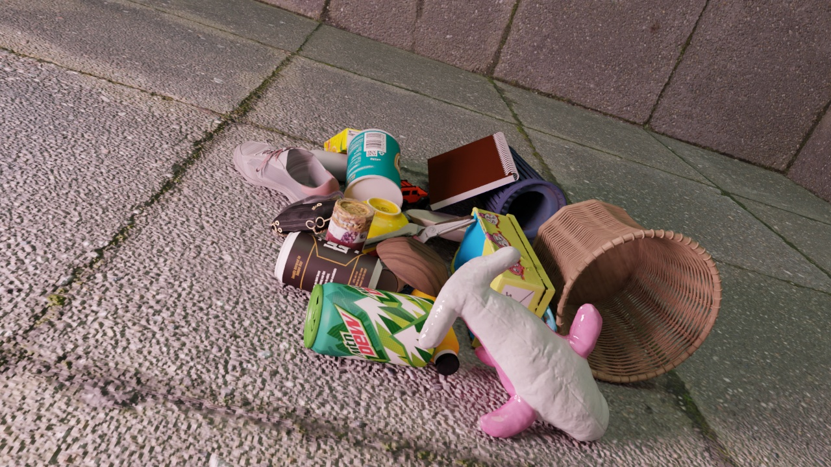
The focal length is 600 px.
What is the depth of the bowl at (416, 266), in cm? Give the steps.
Endpoints: (378, 243), (445, 283)
Physical size ≈ 10.7 cm
Apparent size = √((445 - 378)² + (283 - 243)²) = 78 px
Depth = focal length · physical size / apparent size = 600 · 10.7 / 78 = 82.3 cm
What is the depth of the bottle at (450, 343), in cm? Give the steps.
Endpoints: (419, 290), (446, 376)
Physical size ≈ 11.6 cm
Apparent size = √((446 - 419)² + (376 - 290)²) = 90 px
Depth = focal length · physical size / apparent size = 600 · 11.6 / 90 = 77.3 cm
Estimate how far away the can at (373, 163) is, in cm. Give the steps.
Endpoints: (373, 128), (373, 197)
Physical size ≈ 12.1 cm
Apparent size = 197 - 128 = 69 px
Depth = focal length · physical size / apparent size = 600 · 12.1 / 69 = 105.2 cm
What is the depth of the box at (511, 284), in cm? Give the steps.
Endpoints: (451, 267), (556, 328)
Physical size ≈ 17.7 cm
Apparent size = √((556 - 451)² + (328 - 267)²) = 121 px
Depth = focal length · physical size / apparent size = 600 · 17.7 / 121 = 87.8 cm
